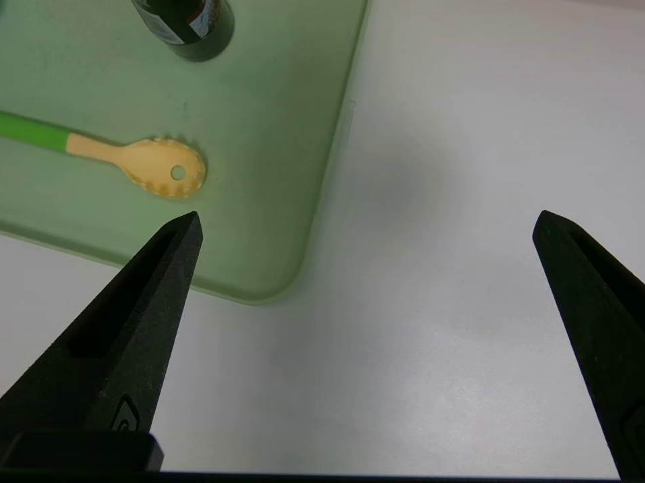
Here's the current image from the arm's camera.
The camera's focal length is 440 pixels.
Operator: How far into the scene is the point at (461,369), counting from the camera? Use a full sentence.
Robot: The camera is separated from the point at (461,369) by 26.5cm.
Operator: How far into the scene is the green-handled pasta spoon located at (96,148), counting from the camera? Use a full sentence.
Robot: The camera is separated from the green-handled pasta spoon located at (96,148) by 29.0cm.
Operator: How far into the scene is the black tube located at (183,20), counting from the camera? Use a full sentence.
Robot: The camera is separated from the black tube located at (183,20) by 24.2cm.
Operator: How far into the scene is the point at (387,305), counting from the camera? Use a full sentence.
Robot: The camera is separated from the point at (387,305) by 27.3cm.
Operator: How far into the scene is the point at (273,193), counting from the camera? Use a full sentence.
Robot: The camera is separated from the point at (273,193) by 28.4cm.
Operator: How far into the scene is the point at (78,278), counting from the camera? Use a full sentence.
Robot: The camera is separated from the point at (78,278) by 30.5cm.
